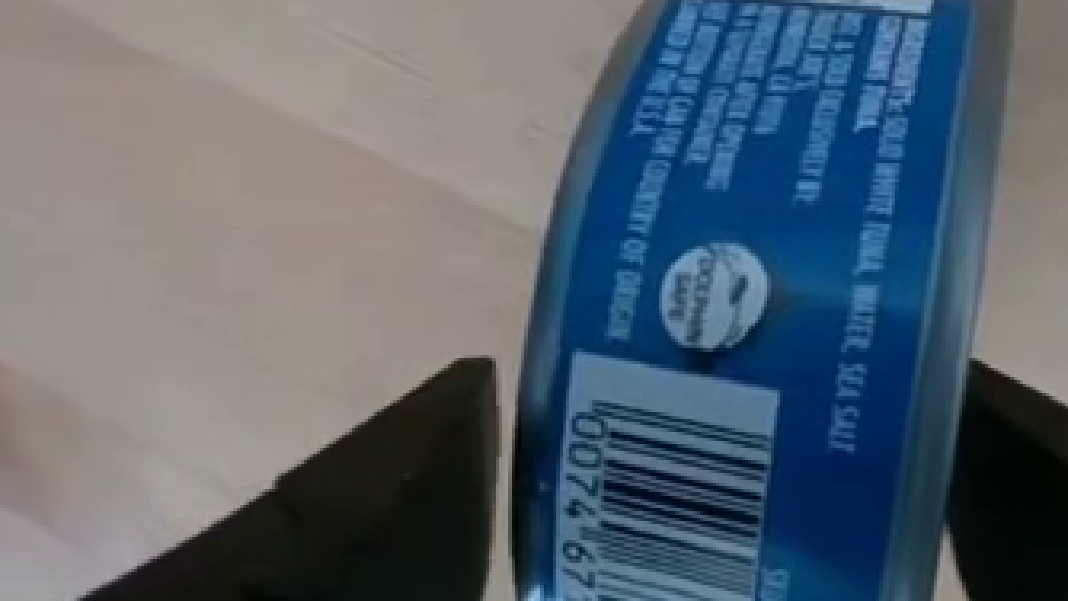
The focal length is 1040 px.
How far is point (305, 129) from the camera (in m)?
0.201
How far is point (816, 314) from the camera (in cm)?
7.9
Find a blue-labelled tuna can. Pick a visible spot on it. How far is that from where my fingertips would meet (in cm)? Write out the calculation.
Where the fingertips would meet: pixel (702, 402), depth ≈ 11.0 cm
Blue-labelled tuna can: pixel (749, 330), depth ≈ 8.0 cm
Ahead = object depth - fingertip depth = 8.0 - 11.0 = -3.0 cm
Right of the fingertips ≈ 0.1 cm
Down from the fingertips ≈ -1.1 cm
Total distance = √(ahead² + right² + down²) = √((-3.0)² + 0.1² + (-1.1)²) = 3.2 cm
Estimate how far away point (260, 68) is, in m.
0.198
